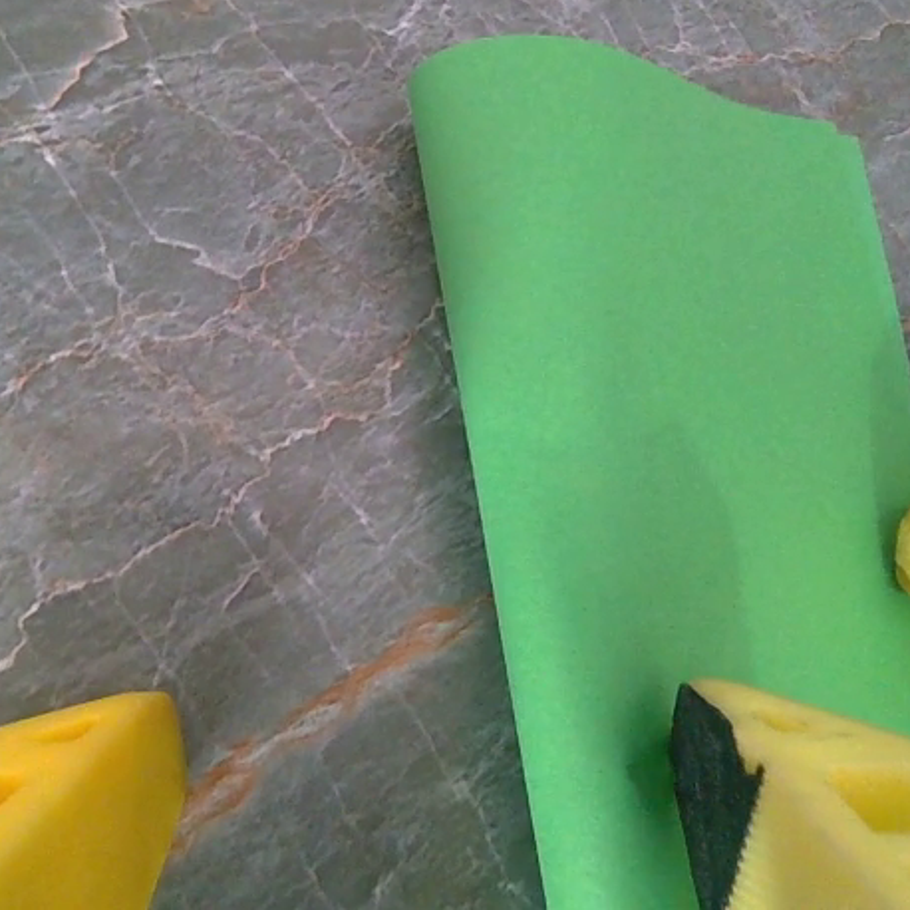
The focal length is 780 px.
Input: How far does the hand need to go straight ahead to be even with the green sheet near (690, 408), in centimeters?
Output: 4.2
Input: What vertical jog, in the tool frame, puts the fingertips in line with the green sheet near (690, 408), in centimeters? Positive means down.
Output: -2.3
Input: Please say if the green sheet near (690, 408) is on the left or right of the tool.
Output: right
